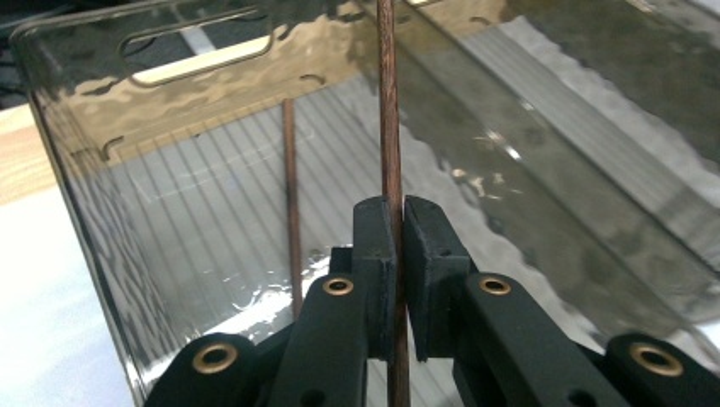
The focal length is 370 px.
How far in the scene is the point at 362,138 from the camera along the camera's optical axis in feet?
0.802

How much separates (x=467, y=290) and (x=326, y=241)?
0.462 feet

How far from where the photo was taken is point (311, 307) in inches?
2.55

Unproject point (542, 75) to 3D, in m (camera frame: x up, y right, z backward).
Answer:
(0.107, 0.152, -0.305)

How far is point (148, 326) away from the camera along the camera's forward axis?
13.7cm

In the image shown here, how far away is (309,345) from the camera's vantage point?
5.7cm

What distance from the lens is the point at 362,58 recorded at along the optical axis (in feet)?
0.885

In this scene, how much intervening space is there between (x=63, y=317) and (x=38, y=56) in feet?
0.395

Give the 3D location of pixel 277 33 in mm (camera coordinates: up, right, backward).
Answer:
(107, -52, -230)

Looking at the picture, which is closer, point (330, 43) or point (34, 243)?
point (34, 243)

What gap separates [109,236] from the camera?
5.63 inches

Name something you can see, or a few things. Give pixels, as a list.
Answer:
- thin brown wooden chopstick [391, 119]

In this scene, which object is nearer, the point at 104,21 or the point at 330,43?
the point at 104,21

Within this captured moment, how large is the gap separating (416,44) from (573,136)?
148mm

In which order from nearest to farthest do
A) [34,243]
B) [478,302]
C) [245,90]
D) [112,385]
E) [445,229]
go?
[478,302]
[445,229]
[112,385]
[34,243]
[245,90]

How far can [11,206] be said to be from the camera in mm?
192

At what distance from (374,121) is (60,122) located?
170mm

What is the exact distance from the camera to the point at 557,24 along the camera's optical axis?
12.69 inches
